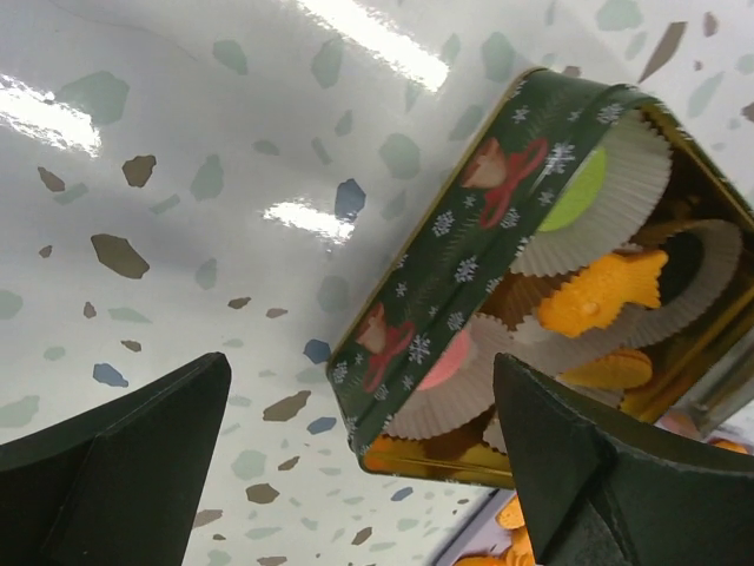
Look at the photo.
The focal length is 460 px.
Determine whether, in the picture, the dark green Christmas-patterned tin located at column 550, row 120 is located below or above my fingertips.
In the picture, the dark green Christmas-patterned tin located at column 550, row 120 is above the fingertips.
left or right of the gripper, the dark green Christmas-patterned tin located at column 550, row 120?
The answer is right.
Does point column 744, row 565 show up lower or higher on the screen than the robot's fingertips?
In the picture, point column 744, row 565 appears lower than the robot's fingertips.
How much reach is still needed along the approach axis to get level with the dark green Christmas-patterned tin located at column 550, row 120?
About 64 mm along the axis.
